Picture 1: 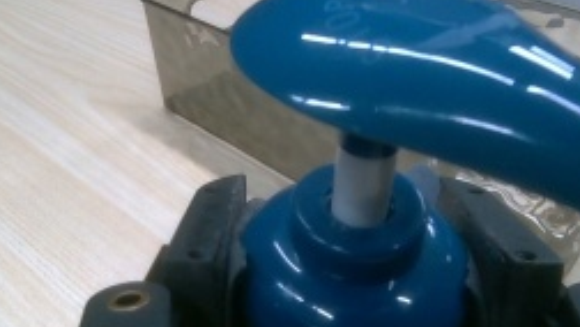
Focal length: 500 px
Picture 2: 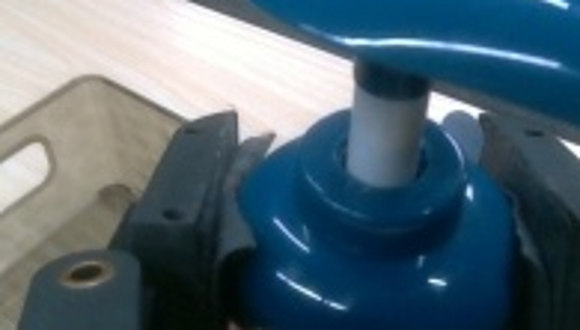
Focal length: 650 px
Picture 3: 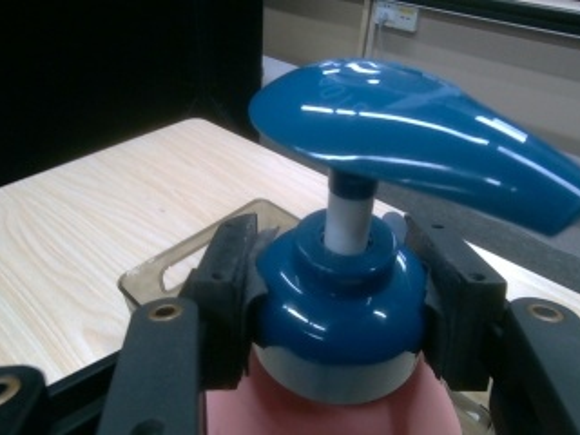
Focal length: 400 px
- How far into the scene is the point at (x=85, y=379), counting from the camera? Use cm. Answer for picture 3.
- 6.3 cm
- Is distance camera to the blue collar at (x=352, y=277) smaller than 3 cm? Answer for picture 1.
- no
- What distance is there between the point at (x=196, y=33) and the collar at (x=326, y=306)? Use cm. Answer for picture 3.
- 139.5 cm
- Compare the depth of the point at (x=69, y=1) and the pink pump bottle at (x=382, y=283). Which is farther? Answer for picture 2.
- the point at (x=69, y=1)
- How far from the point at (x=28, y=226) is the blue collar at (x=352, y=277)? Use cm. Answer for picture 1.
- 23.8 cm
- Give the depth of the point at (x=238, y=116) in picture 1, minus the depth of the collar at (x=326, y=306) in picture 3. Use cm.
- 21.2 cm
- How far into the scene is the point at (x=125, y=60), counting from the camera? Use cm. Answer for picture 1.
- 38.8 cm
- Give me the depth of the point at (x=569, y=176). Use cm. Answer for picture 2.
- 8.1 cm
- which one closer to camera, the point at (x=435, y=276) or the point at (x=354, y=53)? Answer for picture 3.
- the point at (x=435, y=276)
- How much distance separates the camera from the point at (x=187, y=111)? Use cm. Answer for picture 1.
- 31.9 cm
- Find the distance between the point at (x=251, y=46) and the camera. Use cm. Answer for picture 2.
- 47.3 cm
